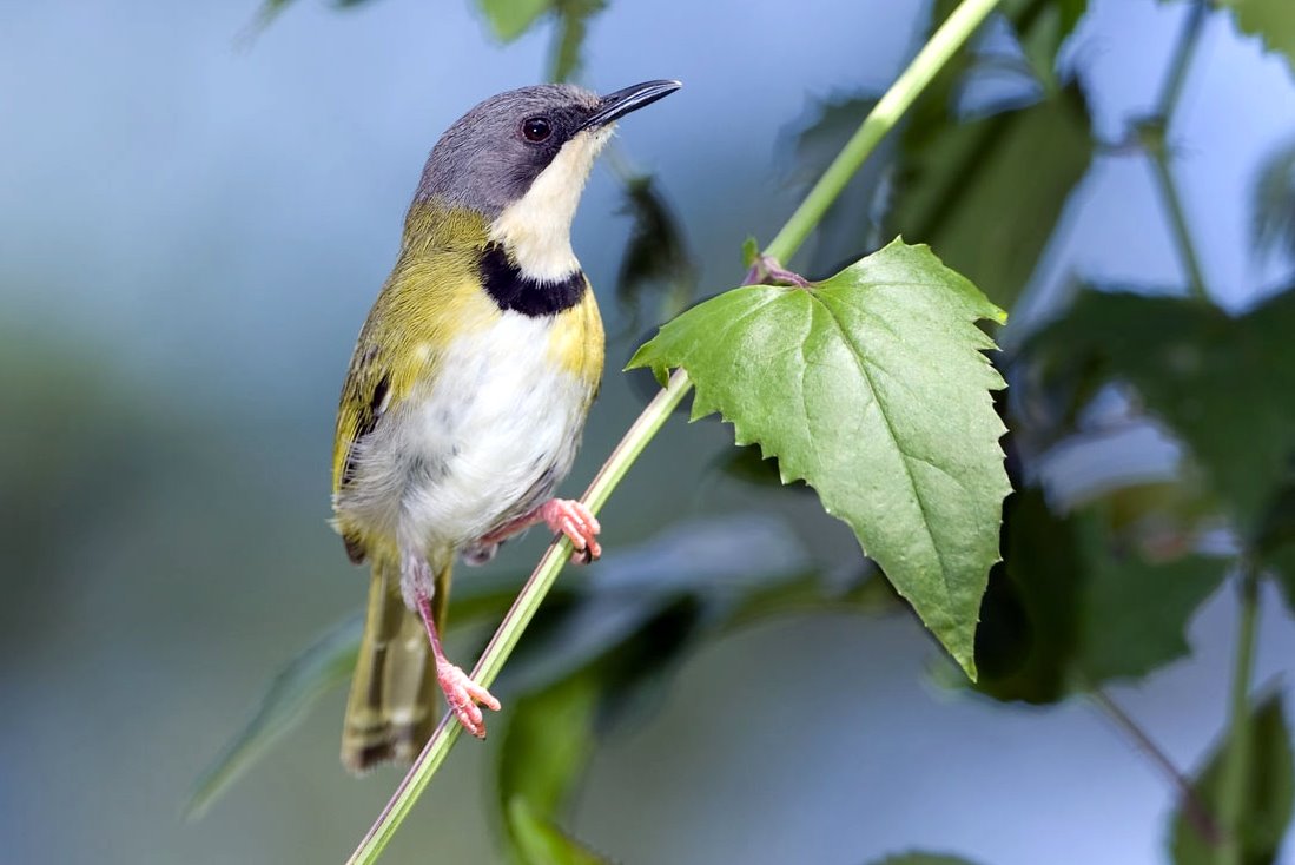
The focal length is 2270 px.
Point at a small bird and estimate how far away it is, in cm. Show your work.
Pixel: (468, 391)
Endpoints: (369, 764), (546, 86)
Size in the image = √((546 − 369)² + (764 − 86)²) = 701 px
Actual size ≈ 12.1 cm
Distance = focal length × actual size ÷ size in the image = 2270 × 12.1 ÷ 701 = 39.2 cm
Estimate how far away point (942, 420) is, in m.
0.279
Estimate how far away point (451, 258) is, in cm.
38.5
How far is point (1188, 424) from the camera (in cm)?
36.7
